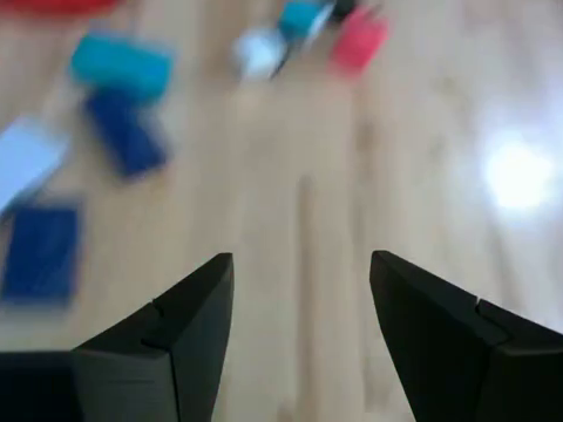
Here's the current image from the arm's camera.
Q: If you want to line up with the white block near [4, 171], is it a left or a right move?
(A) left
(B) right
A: A
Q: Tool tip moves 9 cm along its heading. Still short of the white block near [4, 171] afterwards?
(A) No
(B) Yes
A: B
